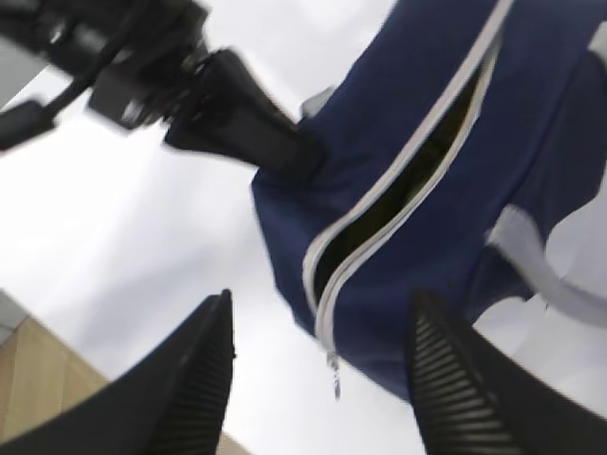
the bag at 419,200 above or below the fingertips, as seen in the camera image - Above.
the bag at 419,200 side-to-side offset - 1.9 inches right.
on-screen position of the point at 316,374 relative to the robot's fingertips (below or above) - Below.
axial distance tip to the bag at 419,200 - 4.1 inches.
